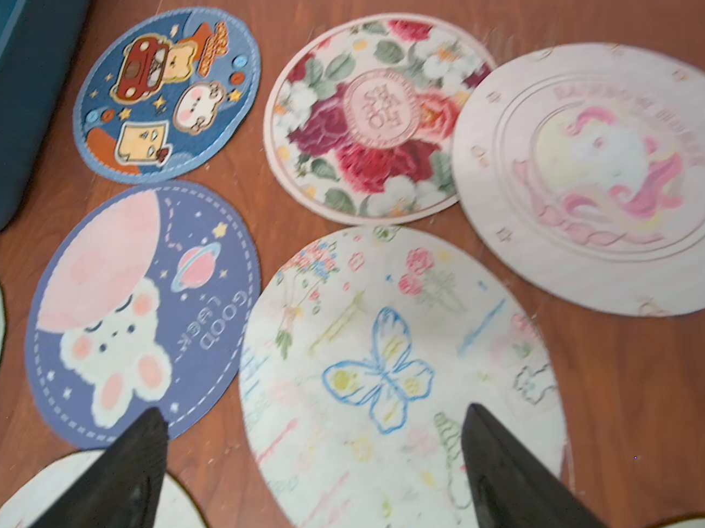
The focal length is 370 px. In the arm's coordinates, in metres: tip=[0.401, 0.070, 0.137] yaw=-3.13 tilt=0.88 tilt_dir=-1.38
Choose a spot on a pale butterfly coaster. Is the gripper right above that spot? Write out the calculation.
Pale butterfly coaster: pixel (393, 368)
Where the gripper would land: (364, 405)
Gap right in the image ≈ 0.018 m
Gap up in the image ≈ 0.019 m
Image right, in the arm's axes = (cos(yaw), sin(yaw)) = (cos(-3.13), sin(-3.13)) = (-1.000, -0.012)
Image up, in the arm's axes = (-sin(yaw), cos(yaw)) = (0.012, -1.000)
Move = gap right × image right + gap up × image up = 0.018 × (-1.000, -0.012) + 0.019 × (0.012, -1.000) = (-0.018, -0.019) m
Target = tip + move = (0.401, 0.070) + (-0.018, -0.019) = (0.383, 0.051) m
Distance to move = √((-0.018)² + (-0.019)²) = 0.026 m
Lined up (within 0.02 m)? 0.026 ≥ 0.02, so no
